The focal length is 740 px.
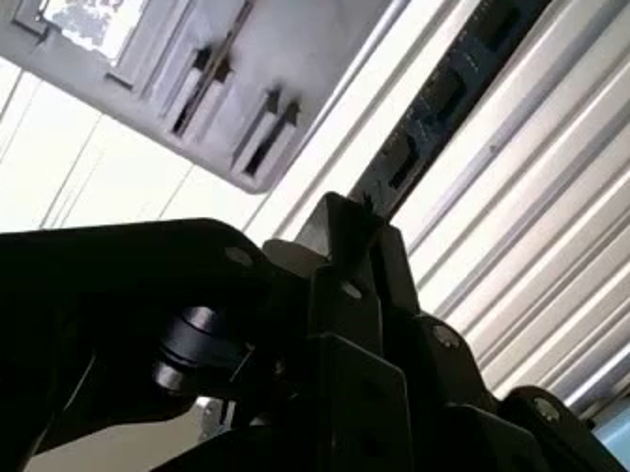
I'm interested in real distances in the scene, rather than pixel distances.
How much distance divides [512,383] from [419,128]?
305 mm

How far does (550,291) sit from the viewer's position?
39.1cm

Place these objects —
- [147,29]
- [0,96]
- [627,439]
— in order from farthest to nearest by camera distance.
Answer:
1. [627,439]
2. [0,96]
3. [147,29]

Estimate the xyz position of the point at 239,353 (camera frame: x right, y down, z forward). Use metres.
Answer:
(-0.011, 0.017, 0.107)

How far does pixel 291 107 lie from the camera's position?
1.103 feet

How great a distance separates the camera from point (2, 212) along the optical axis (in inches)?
14.57

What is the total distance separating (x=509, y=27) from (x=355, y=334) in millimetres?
63

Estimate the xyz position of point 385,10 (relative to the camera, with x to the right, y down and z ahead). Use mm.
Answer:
(30, -96, 320)

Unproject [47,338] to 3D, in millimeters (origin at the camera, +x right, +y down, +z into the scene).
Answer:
(-29, 11, 79)

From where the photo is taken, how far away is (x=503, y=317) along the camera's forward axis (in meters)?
0.40

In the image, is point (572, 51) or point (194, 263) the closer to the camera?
point (194, 263)

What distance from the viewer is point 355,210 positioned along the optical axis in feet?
0.50

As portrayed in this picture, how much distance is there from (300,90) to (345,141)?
3.3 cm

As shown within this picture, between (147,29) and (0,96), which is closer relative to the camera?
(147,29)

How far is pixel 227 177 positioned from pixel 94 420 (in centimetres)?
26.6

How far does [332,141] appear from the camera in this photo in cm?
35.1

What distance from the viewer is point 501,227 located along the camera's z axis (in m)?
0.37

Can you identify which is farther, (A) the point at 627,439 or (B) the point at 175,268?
(A) the point at 627,439

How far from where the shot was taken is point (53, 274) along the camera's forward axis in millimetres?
87

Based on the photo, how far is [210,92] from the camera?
1.028 feet

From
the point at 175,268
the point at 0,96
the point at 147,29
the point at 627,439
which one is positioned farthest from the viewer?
the point at 627,439

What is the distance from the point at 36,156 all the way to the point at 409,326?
279 mm

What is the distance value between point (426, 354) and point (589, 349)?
0.32 metres
